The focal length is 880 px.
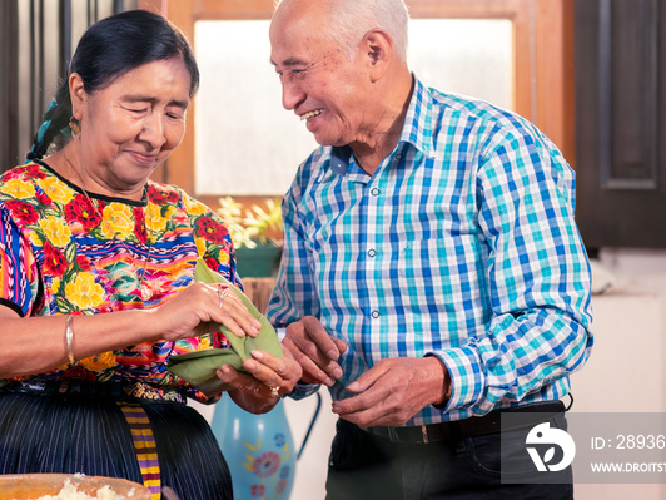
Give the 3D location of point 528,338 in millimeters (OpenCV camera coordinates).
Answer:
(329, 149, 1484)

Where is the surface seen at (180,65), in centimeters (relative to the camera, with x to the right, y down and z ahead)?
(-29, -35, 165)

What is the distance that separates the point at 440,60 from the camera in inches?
141

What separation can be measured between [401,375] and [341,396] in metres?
0.37

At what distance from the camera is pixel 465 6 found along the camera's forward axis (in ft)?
11.6

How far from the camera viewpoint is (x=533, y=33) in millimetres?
3551

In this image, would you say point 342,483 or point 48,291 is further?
point 342,483

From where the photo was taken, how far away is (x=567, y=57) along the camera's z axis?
11.6 ft

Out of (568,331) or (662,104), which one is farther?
(662,104)

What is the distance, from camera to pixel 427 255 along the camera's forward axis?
5.45ft

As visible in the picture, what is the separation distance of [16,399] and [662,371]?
2.34m

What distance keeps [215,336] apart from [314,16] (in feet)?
2.11

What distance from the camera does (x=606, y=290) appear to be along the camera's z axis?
3204 mm

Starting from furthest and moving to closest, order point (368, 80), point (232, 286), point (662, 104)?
1. point (662, 104)
2. point (368, 80)
3. point (232, 286)

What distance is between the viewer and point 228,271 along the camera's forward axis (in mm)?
1735

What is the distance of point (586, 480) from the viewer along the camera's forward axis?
10.1ft

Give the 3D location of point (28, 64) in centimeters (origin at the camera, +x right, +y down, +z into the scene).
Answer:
(-89, -54, 254)

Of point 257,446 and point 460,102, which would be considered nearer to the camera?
point 460,102

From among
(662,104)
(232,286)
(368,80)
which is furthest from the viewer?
(662,104)

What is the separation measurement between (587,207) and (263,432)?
138 centimetres

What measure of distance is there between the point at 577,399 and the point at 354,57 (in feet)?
6.04

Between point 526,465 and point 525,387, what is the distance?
195 millimetres

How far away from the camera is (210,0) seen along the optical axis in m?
3.50
